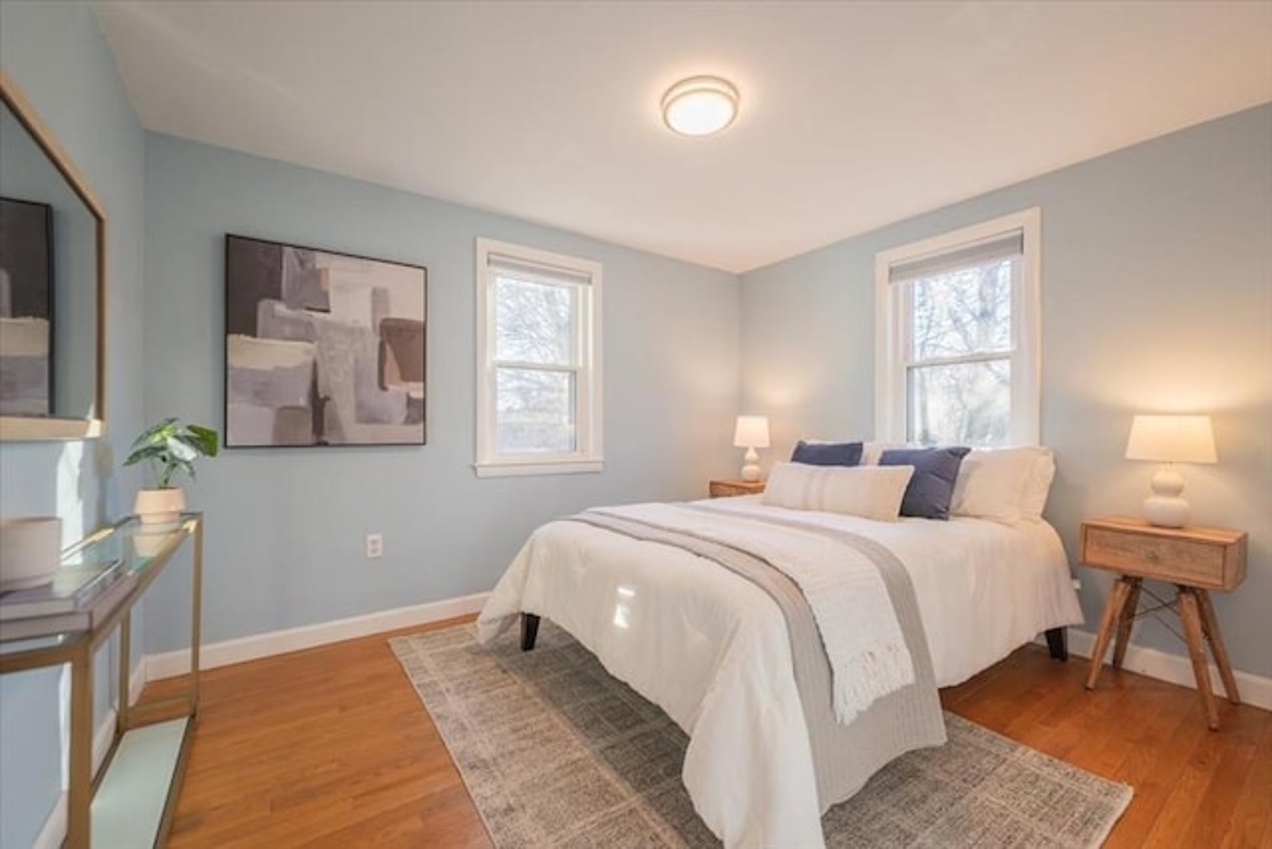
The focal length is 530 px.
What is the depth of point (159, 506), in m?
1.89
